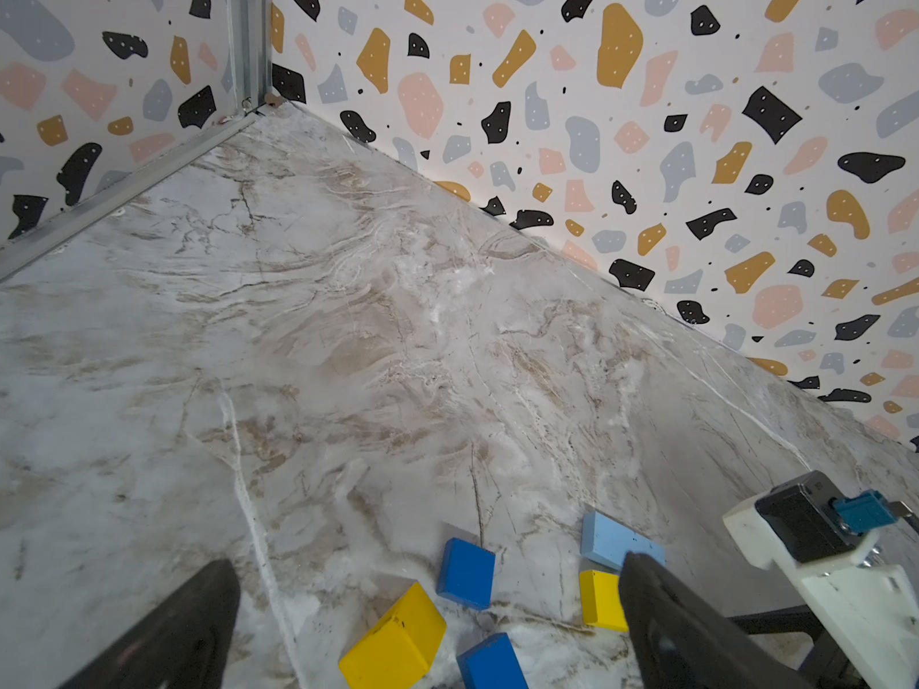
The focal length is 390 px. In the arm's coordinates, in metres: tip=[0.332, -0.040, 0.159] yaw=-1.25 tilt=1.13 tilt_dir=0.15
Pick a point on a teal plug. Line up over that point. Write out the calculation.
Teal plug: pixel (862, 511)
Spot straight below the gripper: (334, 636)
Offset right in the picture ≈ 0.229 m
Offset up in the picture ≈ 0.041 m
Picture right, in the arm's axes = (cos(yaw), sin(yaw)) = (cos(-1.25), sin(-1.25)) = (0.315, -0.949)
Picture up, in the arm's axes = (-sin(yaw), cos(yaw)) = (0.949, 0.315)
Move = offset right × picture right + offset up × picture up = 0.229 × (0.315, -0.949) + 0.041 × (0.949, 0.315) = (0.111, -0.204) m
Target = tip + move = (0.332, -0.040) + (0.111, -0.204) = (0.443, -0.244) m
Length of the move = √(0.111² + (-0.204)²) = 0.232 m
Already lined up (within 0.02 m)? 0.232 ≥ 0.02, so no
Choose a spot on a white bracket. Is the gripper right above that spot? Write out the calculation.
White bracket: pixel (842, 590)
Spot straight below the gripper: (334, 636)
Offset right in the picture ≈ 0.219 m
Offset up in the picture ≈ 0.012 m
Picture right, in the arm's axes = (cos(yaw), sin(yaw)) = (cos(-1.25), sin(-1.25)) = (0.315, -0.949)
Picture up, in the arm's axes = (-sin(yaw), cos(yaw)) = (0.949, 0.315)
Move = offset right × picture right + offset up × picture up = 0.219 × (0.315, -0.949) + 0.012 × (0.949, 0.315) = (0.080, -0.204) m
Target = tip + move = (0.332, -0.040) + (0.080, -0.204) = (0.412, -0.244) m
Length of the move = √(0.080² + (-0.204)²) = 0.219 m
Lined up (within 0.02 m)? 0.219 ≥ 0.02, so no
